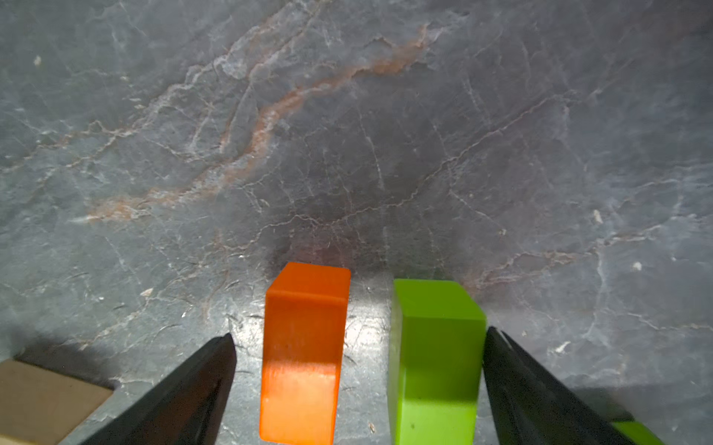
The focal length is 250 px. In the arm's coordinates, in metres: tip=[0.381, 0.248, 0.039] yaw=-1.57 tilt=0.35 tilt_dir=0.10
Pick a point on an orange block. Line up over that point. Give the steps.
Orange block: at (304, 339)
Spot straight below the gripper: (364, 320)
Gap right in the picture: about -0.022 m
Gap up in the picture: about 0.010 m (measured parallel to the ground, though from here the point appears below the landing spot)
Picture right, in the arm's axes = (cos(yaw), sin(yaw)) = (cos(-1.57), sin(-1.57)) = (0.001, -1.000)
Picture up, in the arm's axes = (-sin(yaw), cos(yaw)) = (1.000, 0.001)
Move = gap right * picture right + gap up * picture up = -0.022 * (0.001, -1.000) + 0.010 * (1.000, 0.001) = (0.010, 0.022) m
New position = tip + move = (0.381, 0.248) + (0.010, 0.022) = (0.391, 0.270) m
Length of the move = sqrt(0.010^2 + 0.022^2) = 0.024 m
Lined up to begin with (within 0.02 m)? 0.024 >= 0.02, so no
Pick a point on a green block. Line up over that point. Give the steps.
Green block: at (436, 347)
Spot straight below the gripper: (364, 320)
Gap right in the picture: about 0.024 m
Gap up in the picture: about 0.010 m (measured parallel to the ground, though from here the point appears below the landing spot)
Picture right, in the arm's axes = (cos(yaw), sin(yaw)) = (cos(-1.57), sin(-1.57)) = (0.001, -1.000)
Picture up, in the arm's axes = (-sin(yaw), cos(yaw)) = (1.000, 0.001)
Move = gap right * picture right + gap up * picture up = 0.024 * (0.001, -1.000) + 0.010 * (1.000, 0.001) = (0.010, -0.024) m
New position = tip + move = (0.381, 0.248) + (0.010, -0.024) = (0.391, 0.224) m
Length of the move = sqrt(0.010^2 + (-0.024)^2) = 0.026 m
Lined up to begin with (within 0.02 m)? 0.026 >= 0.02, so no
